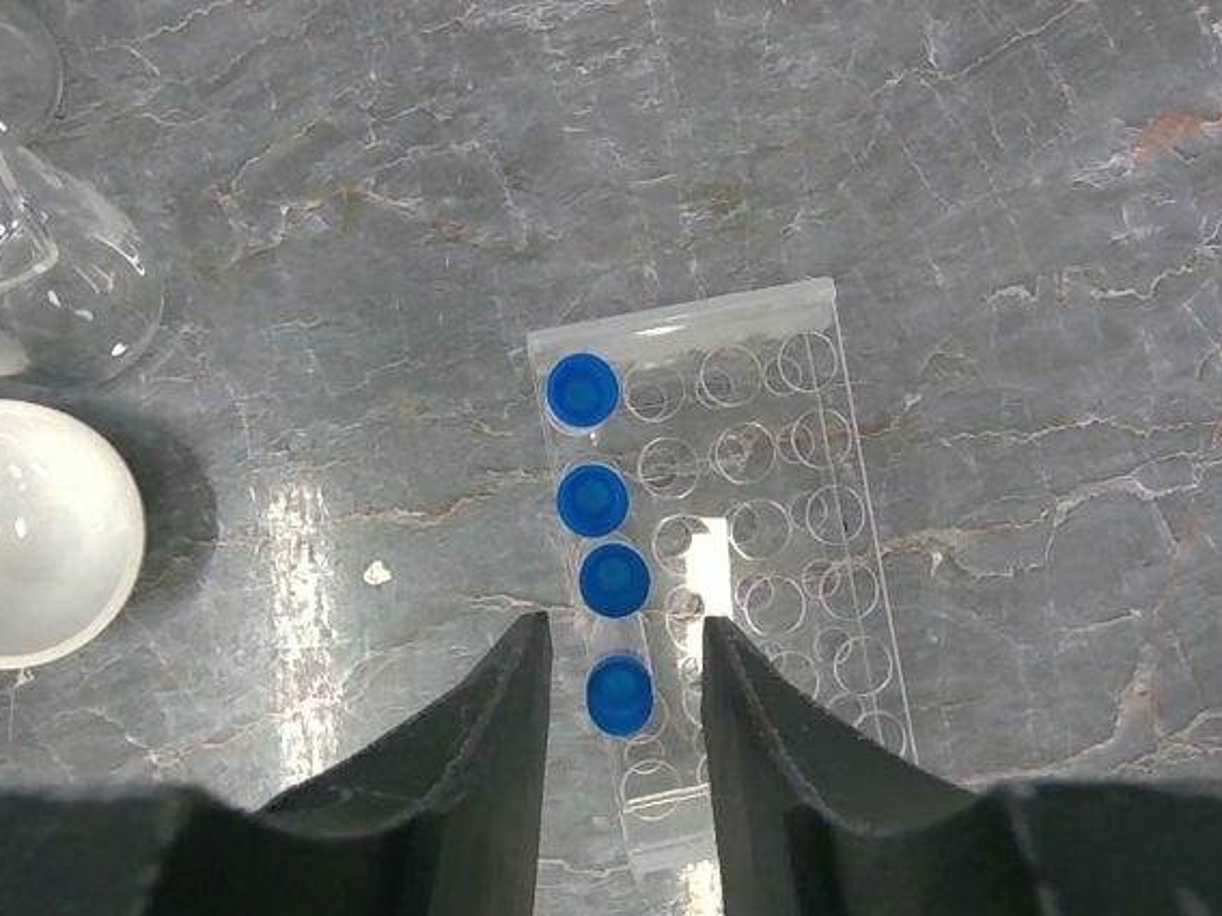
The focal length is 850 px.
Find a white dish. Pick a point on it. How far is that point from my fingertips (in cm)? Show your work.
Where the fingertips would meet: at (626, 637), depth ~ 14.9 cm
White dish: at (46, 496), depth ~ 21.0 cm
Ahead = object depth - fingertip depth = 21.0 - 14.9 = 6.1 cm
Right of the fingertips ~ -14.7 cm
Down from the fingertips ~ -2.6 cm
Straight-line distance = sqrt(ahead**2 + right**2 + down**2) = sqrt(6.1**2 + (-14.7)**2 + (-2.6)**2) = 16.1 cm
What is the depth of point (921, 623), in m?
0.241
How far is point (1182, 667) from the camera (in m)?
0.246
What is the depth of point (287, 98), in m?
0.225
